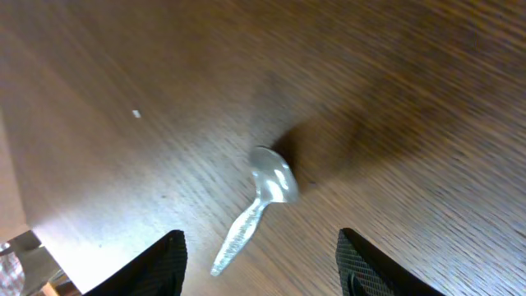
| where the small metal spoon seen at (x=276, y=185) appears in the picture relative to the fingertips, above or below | above |
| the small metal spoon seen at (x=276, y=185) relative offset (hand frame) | 0.7 cm right, 0.2 cm up, 3.3 cm forward |
